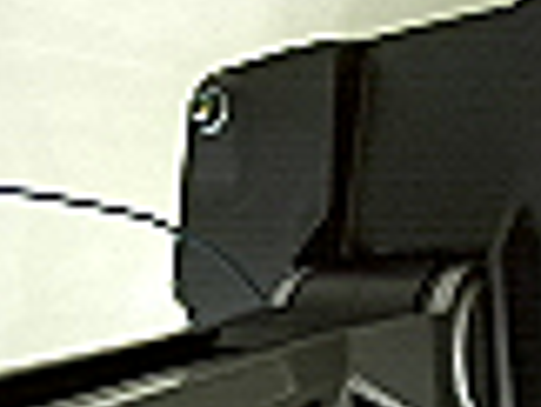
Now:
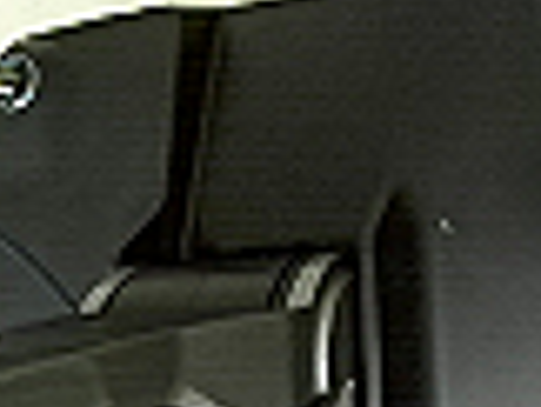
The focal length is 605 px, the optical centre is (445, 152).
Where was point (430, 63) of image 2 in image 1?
out of view
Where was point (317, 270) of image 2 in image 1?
[455, 279]
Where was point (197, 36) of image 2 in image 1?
[349, 60]
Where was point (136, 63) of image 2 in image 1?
[306, 92]
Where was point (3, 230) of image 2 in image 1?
[211, 229]
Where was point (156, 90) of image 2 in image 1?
[322, 115]
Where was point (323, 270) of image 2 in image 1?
[461, 280]
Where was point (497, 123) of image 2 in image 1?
out of view
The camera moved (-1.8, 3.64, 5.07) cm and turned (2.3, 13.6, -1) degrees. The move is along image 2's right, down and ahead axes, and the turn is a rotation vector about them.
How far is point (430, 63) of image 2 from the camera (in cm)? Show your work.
Match in image 1: out of view, so can't triangulate
Estimated depth ≈ 44.7 cm
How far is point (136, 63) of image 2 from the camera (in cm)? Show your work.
Match in image 1: (306, 92)
Lens distortion: small
Without the rotation = (306, 92) rotated by (-2.3, -13.6, 1) degrees = (145, 108)
Parallax in y = 108 - 63 = 45 px
Pixels from centre = 108 - 152 = -44 px
Depth = (focal length · move down - pixels from centre · move ahead) / parallax = (605 · 3.64 - (-44) · 5.07) / 45 = (2202.2 - (-223.08)) / 45 = 2425.28 / 45 = 53.9 cm
